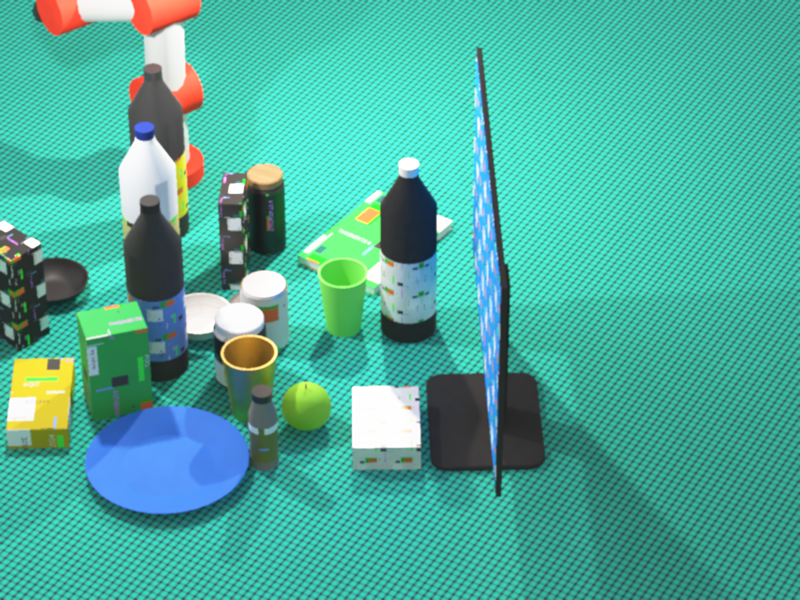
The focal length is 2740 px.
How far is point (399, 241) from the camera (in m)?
4.17
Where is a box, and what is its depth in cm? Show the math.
Position in the image: (234, 230)
Endpoints: (231, 173), (236, 289)
Size in pixels = √((236 − 231)² + (289 − 173)²) = 116 px
Real size ≈ 18.8 cm
Depth = focal length × real size / size in pixels = 2740 × 18.8 / 116 = 444.1 cm
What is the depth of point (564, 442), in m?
4.10
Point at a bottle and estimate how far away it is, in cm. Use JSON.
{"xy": [263, 430], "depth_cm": 400.1}
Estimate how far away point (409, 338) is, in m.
4.28
